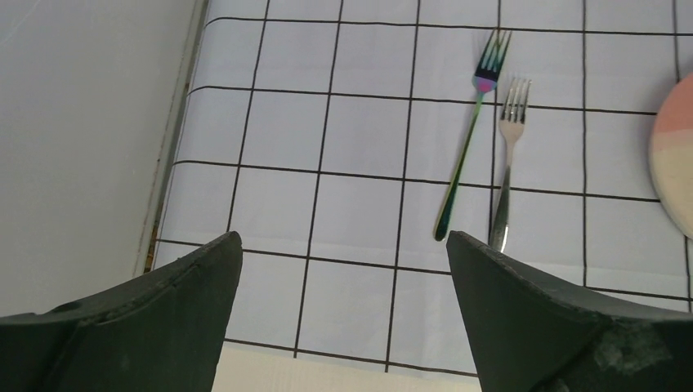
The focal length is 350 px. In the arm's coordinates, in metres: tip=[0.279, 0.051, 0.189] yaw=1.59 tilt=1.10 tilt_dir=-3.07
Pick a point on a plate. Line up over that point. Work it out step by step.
Plate: at (672, 132)
Where the gripper would land: (366, 258)
Error right in the picture ≈ 0.276 m
Error up in the picture ≈ 0.108 m
Picture right, in the arm's axes = (cos(yaw), sin(yaw)) = (cos(1.59), sin(1.59)) = (-0.019, 1.000)
Picture up, in the arm's axes = (-sin(yaw), cos(yaw)) = (-1.000, -0.019)
Move = error right · picture right + error up · picture up = 0.276 · (-0.019, 1.000) + 0.108 · (-1.000, -0.019) = (-0.113, 0.274) m
Goal = tip + move = (0.279, 0.051) + (-0.113, 0.274) = (0.166, 0.325) m
Length of the move = √((-0.113)² + 0.274²) = 0.296 m
Lined up already (within 0.02 m)? 0.296 ≥ 0.02, so no
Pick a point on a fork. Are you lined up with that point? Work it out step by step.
Fork: at (489, 67)
Where the gripper would land: (366, 258)
Error right in the picture ≈ 0.125 m
Error up in the picture ≈ 0.185 m
Picture right, in the arm's axes = (cos(yaw), sin(yaw)) = (cos(1.59), sin(1.59)) = (-0.019, 1.000)
Picture up, in the arm's axes = (-sin(yaw), cos(yaw)) = (-1.000, -0.019)
Move = error right · picture right + error up · picture up = 0.125 · (-0.019, 1.000) + 0.185 · (-1.000, -0.019) = (-0.187, 0.121) m
Goal = tip + move = (0.279, 0.051) + (-0.187, 0.121) = (0.092, 0.172) m
Length of the move = √((-0.187)² + 0.121²) = 0.223 m
Lined up (within 0.02 m)? 0.223 ≥ 0.02, so no
